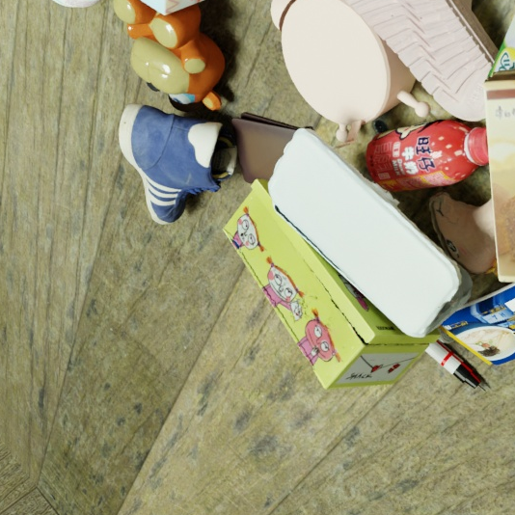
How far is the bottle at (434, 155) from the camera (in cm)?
80.8
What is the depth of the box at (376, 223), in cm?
83.0
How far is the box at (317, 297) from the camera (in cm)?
90.0
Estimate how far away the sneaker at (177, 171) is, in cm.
108.5
